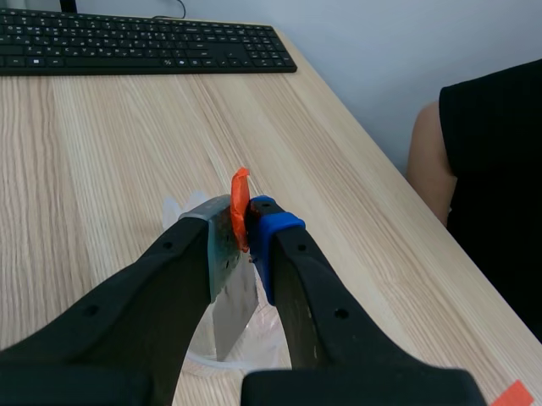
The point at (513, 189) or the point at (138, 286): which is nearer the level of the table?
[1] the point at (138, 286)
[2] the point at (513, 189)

[2]

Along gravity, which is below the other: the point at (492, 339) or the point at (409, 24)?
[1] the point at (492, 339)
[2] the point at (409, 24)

[1]

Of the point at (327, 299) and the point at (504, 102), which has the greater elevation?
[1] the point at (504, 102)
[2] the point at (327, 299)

[2]

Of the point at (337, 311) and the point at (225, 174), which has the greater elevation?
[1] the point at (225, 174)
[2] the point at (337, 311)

[2]

